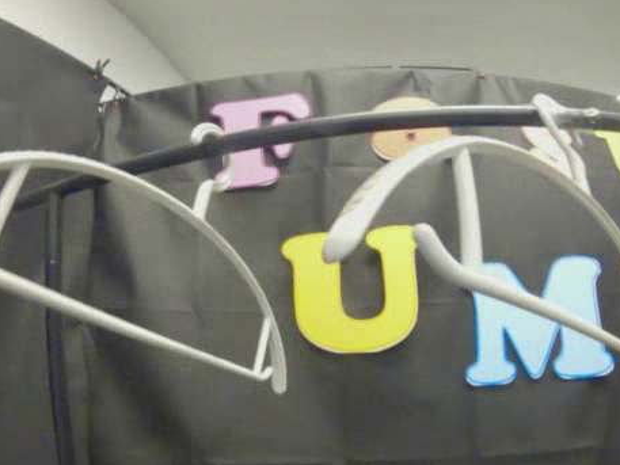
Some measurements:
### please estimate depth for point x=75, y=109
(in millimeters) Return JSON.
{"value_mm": 1108}

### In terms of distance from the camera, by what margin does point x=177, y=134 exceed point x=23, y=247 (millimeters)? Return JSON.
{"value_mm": 344}

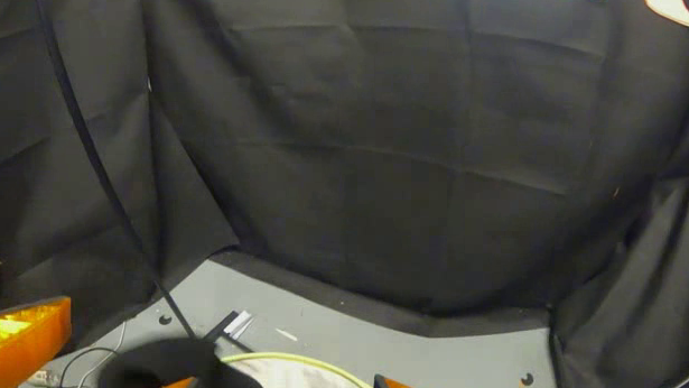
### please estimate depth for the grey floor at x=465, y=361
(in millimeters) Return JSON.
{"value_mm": 893}

